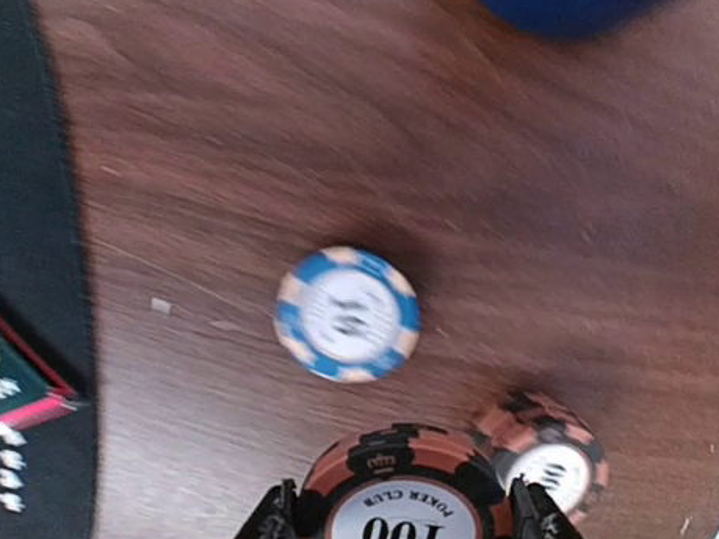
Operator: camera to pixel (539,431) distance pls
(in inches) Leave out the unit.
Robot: 5.8
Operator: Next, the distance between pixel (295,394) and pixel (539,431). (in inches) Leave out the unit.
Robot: 3.1
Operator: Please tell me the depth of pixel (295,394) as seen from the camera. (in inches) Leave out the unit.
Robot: 6.9
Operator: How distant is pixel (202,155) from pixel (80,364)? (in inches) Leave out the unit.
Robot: 3.4
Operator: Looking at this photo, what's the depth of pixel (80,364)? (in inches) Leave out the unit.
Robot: 6.8
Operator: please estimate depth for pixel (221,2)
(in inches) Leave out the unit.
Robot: 6.4
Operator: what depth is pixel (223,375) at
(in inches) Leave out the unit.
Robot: 6.9
